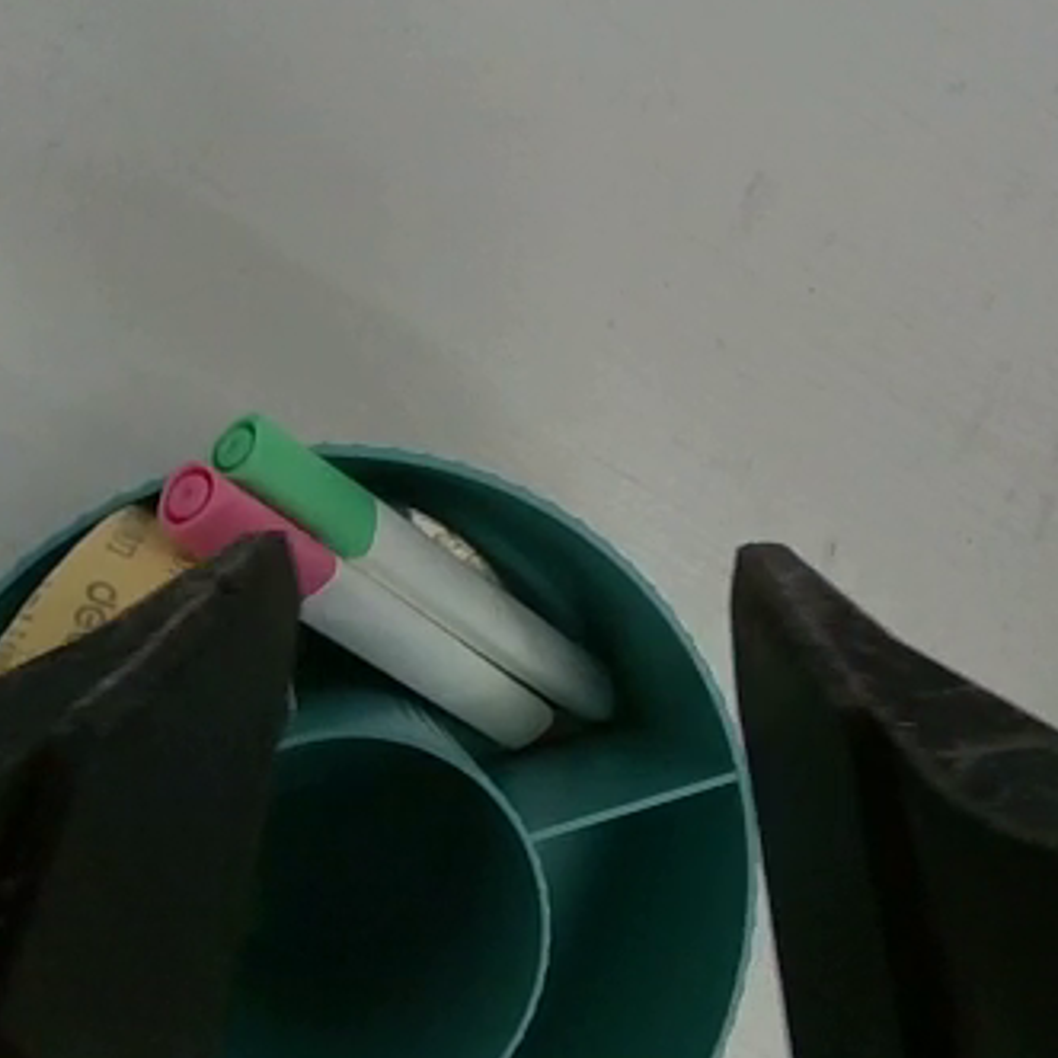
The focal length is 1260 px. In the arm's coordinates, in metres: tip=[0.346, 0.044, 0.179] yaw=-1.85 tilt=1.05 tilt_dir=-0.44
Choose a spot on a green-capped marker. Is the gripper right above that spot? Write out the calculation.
Green-capped marker: pixel (394, 554)
Spot straight below the gripper: (420, 578)
Gap right in the image ≈ -0.005 m
Gap up in the image ≈ 0.004 m
Image right, in the arm's axes = (cos(yaw), sin(yaw)) = (cos(-1.85), sin(-1.85)) = (-0.276, -0.961)
Image up, in the arm's axes = (-sin(yaw), cos(yaw)) = (0.961, -0.276)
Move = gap right * image right + gap up * image up = -0.005 * (-0.276, -0.961) + 0.004 * (0.961, -0.276) = (0.005, 0.004) m
Target = tip + move = (0.346, 0.044) + (0.005, 0.004) = (0.351, 0.048) m
Distance to move = sqrt(0.005^2 + 0.004^2) = 0.006 m
Lined up (within 0.02 m)? 0.006 < 0.02, so yes
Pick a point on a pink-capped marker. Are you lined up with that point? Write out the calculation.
Pink-capped marker: pixel (340, 589)
Spot straight below the gripper: (420, 578)
Gap right in the image ≈ -0.014 m
Gap up in the image ≈ -0.002 m
Image right, in the arm's axes = (cos(yaw), sin(yaw)) = (cos(-1.85), sin(-1.85)) = (-0.276, -0.961)
Image up, in the arm's axes = (-sin(yaw), cos(yaw)) = (0.961, -0.276)
Move = gap right * image right + gap up * image up = -0.014 * (-0.276, -0.961) + (-0.002) * (0.961, -0.276) = (0.002, 0.014) m
Target = tip + move = (0.346, 0.044) + (0.002, 0.014) = (0.348, 0.058) m
Distance to move = sqrt(0.002^2 + 0.014^2) = 0.014 m
Lined up (within 0.02 m)? 0.014 < 0.02, so yes
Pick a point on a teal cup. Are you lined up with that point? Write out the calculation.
Teal cup: pixel (644, 931)
Spot straight below the gripper: (420, 578)
Gap right in the image ≈ 0.055 m
Gap up in the image ≈ -0.072 m
Image right, in the arm's axes = (cos(yaw), sin(yaw)) = (cos(-1.85), sin(-1.85)) = (-0.276, -0.961)
Image up, in the arm's axes = (-sin(yaw), cos(yaw)) = (0.961, -0.276)
Move = gap right * image right + gap up * image up = 0.055 * (-0.276, -0.961) + (-0.072) * (0.961, -0.276) = (-0.084, -0.033) m
Target = tip + move = (0.346, 0.044) + (-0.084, -0.033) = (0.262, 0.011) m
Distance to move = sqrt((-0.084)^2 + (-0.033)^2) = 0.090 m
Lined up (within 0.02 m)? 0.090 >= 0.02, so no
